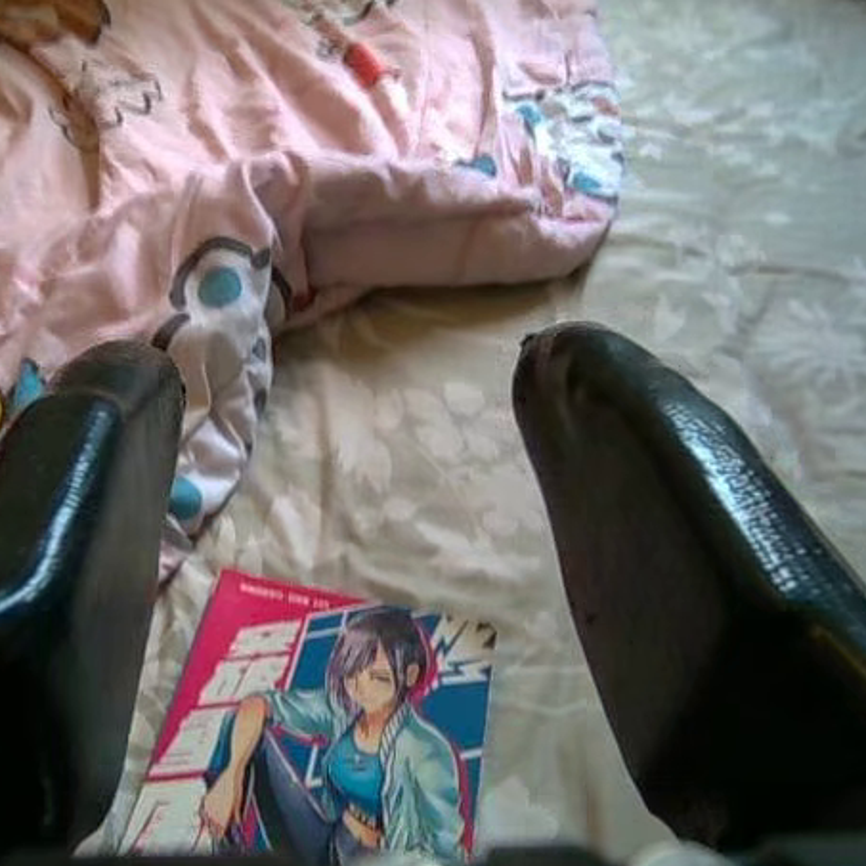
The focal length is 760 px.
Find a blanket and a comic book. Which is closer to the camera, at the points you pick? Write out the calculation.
Blanket: at (165, 220), depth ≈ 47.0 cm
Comic book: at (324, 735), depth ≈ 35.8 cm
Comparison: 35.8 < 47.0
Answer: comic book
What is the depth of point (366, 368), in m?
0.52
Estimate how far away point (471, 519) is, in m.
0.45
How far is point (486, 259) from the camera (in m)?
0.55
